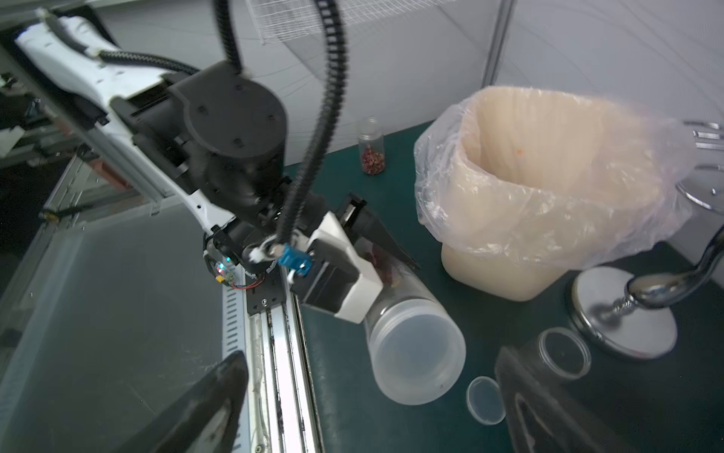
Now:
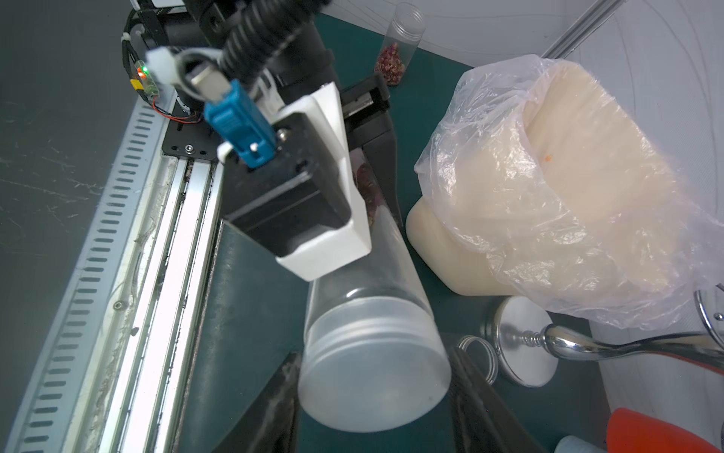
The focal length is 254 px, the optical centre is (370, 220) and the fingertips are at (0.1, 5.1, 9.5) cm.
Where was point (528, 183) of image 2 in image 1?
[489, 189]
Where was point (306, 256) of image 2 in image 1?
[349, 306]
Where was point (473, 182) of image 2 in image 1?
[459, 208]
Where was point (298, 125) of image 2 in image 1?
[316, 245]
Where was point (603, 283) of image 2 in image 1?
[598, 223]
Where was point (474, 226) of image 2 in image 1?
[480, 239]
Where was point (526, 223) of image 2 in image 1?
[510, 215]
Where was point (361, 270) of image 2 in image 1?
[385, 298]
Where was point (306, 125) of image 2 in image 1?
[319, 243]
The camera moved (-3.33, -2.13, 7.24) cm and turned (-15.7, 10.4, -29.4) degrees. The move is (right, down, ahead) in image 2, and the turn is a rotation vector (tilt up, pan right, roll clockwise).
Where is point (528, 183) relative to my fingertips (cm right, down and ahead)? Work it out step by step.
Same point in image 1: (489, 189)
Lens distortion: small
Corrected for the turn = (489, 189) rotated by (15.7, -10.4, 29.4) degrees = (459, 173)
Shift in x = 459 - 528 = -69 px
Pixels from centre = 459 - 370 = 89 px
Depth = (focal length · move right - pixels from centre · move ahead) / shift = (254 · (-3.33) - 89 · 7.24) / (-69) = (-845.82 - 644.36) / (-69) = -1490.18 / (-69) = 21.6 cm
Right of the camera ≈ 13.4 cm
Down from the camera ≈ -2.9 cm
Offset = (right, down, depth) - fingertips = (13.4, -2.9, 21.6) - (0.1, 5.1, 9.5) = (13.3, -8.0, 12.1) cm
If I closed now, would that point be between the fingertips? no
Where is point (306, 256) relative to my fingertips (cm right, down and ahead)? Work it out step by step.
Same point in image 1: (349, 306)
Lens distortion: small, but non-square pixels can throw off triangulation
Depth ≈ 8.5 cm
Right of the camera = (x - centre x) · depth / focal length = (306 - 370) · 8.5 / 254 = -2.1 cm
Down from the camera = (y - centre y) · depth / focal length = (256 - 220) · 8.5 / 254 = 1.2 cm
Offset = (right, down, depth) - fingertips = (-2.1, 1.2, 8.5) - (0.1, 5.1, 9.5) = (-2.2, -3.9, -1.0) cm
If I closed now, would that point be between the fingertips? no
